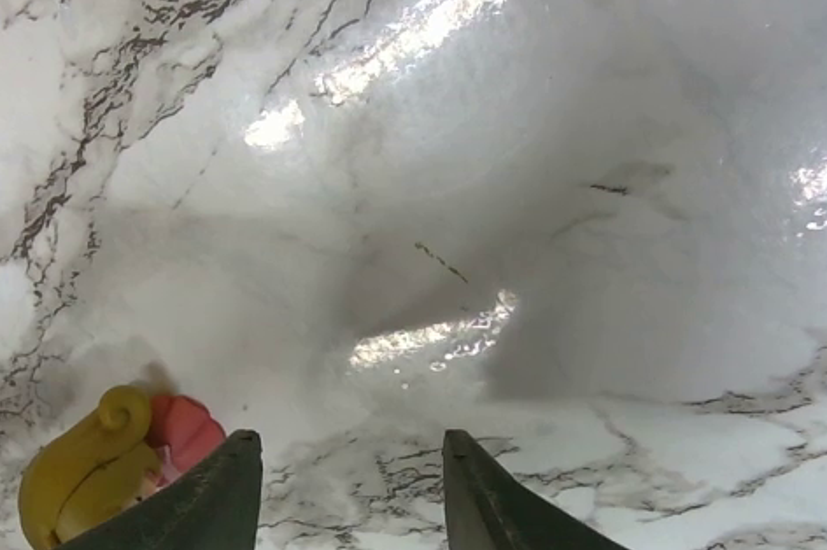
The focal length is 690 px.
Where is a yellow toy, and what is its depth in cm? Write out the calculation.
Location: (90, 472)
Opposite edges: (23, 531), (150, 419)
Size in pixels = sqrt((150 - 23)^2 + (531 - 419)^2) = 169 px
Actual size ≈ 4.2 cm
Depth = focal length * actual size / size in pixels = 690 * 4.2 / 169 = 17.1 cm
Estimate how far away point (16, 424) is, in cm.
24.1
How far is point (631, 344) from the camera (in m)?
0.140
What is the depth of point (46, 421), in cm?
23.2
